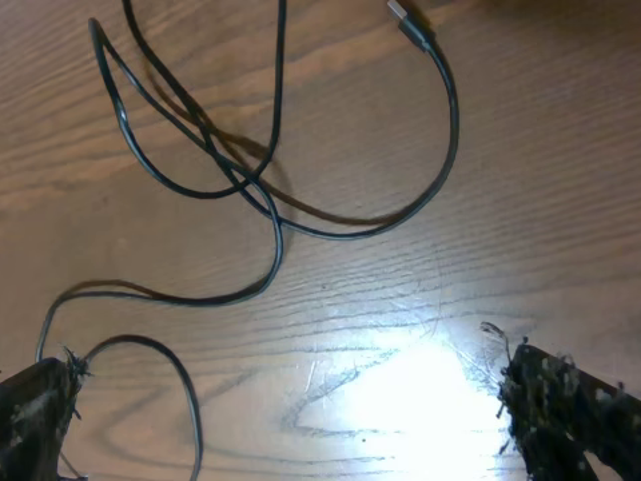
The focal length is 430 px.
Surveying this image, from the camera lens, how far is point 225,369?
0.331 metres

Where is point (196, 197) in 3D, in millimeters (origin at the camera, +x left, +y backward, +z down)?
(89, -305, -31)

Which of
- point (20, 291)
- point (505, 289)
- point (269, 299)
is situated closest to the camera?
point (505, 289)

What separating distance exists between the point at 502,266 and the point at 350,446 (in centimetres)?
16.6

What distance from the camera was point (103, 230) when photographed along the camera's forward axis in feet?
1.098

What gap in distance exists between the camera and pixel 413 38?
25.1 cm

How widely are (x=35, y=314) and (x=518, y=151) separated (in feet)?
1.334

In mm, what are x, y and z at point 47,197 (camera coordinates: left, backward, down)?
(231, -343, -37)

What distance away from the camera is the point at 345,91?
0.272m

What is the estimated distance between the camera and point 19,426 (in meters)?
0.072

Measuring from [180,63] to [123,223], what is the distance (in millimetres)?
130

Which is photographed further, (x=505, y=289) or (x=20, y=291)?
(x=20, y=291)

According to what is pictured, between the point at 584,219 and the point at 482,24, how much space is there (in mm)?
122

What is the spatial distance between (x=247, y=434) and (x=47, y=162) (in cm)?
27.6

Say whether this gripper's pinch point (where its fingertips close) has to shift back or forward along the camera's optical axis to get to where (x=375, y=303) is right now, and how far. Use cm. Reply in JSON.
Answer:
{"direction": "forward", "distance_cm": 19.8}

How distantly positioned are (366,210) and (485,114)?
87 mm

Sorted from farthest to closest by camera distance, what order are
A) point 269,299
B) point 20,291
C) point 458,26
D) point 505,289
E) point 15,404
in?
point 20,291 > point 269,299 > point 505,289 > point 458,26 > point 15,404

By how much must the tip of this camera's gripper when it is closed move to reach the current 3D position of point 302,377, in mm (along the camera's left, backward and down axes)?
(4, -221, 65)

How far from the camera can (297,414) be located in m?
0.322

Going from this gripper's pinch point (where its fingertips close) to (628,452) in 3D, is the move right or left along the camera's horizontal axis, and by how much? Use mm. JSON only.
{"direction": "right", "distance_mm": 54}

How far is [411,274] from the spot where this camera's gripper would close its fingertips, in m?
0.201

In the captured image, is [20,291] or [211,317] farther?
[20,291]

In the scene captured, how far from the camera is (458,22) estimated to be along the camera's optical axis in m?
0.250

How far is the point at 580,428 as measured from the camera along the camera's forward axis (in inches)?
2.98

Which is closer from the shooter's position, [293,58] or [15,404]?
[15,404]

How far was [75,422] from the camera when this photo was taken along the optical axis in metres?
0.382

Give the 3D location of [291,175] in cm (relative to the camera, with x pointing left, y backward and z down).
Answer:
(2.0, -29.0, -4.3)
